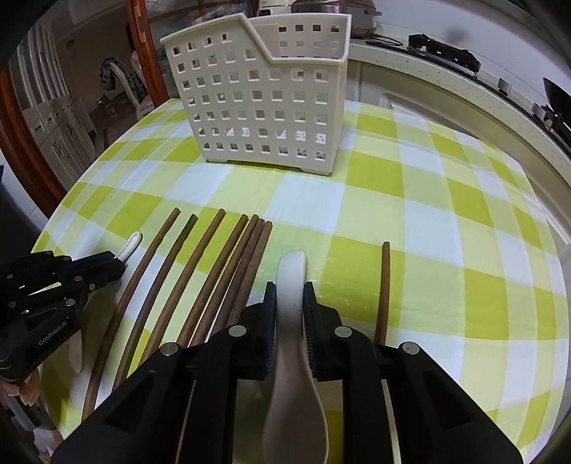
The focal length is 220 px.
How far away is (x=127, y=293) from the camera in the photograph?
0.137 meters

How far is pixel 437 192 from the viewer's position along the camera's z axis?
17.9 centimetres

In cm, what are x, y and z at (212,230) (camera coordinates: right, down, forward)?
(-5.9, -0.4, 16.6)

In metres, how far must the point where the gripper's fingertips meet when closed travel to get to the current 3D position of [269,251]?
0.039

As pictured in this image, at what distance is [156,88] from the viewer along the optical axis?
0.739 metres

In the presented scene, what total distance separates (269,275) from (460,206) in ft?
0.639

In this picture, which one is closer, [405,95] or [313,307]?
[313,307]

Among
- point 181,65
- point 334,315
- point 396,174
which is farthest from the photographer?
point 396,174

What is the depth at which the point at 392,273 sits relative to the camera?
0.451 ft

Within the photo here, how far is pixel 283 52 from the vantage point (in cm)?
16.2

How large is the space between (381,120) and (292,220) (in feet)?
0.731

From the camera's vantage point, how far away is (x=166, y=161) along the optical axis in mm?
240

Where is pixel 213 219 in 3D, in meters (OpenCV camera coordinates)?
(-0.059, -0.013, 0.172)

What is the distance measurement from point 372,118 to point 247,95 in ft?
0.679

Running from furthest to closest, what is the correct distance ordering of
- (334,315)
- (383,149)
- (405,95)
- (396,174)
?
(405,95), (383,149), (396,174), (334,315)

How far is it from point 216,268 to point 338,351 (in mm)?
103

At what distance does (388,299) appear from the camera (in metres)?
0.128

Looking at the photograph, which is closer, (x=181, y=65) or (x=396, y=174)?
(x=181, y=65)

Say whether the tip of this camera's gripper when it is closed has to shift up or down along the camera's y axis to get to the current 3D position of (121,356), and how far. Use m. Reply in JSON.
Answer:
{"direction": "down", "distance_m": 0.053}

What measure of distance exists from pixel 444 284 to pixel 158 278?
21.3 cm

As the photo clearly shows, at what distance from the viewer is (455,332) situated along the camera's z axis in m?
0.107

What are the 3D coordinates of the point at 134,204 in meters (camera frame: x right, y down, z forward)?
(-0.168, -0.035, 0.199)

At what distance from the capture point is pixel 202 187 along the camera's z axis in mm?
201

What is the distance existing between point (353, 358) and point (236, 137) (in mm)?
193

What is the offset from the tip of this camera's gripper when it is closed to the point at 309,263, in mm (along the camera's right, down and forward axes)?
(14, -18, 18)

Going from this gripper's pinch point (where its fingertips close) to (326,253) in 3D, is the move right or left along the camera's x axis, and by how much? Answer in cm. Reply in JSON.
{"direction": "right", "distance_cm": 2.6}
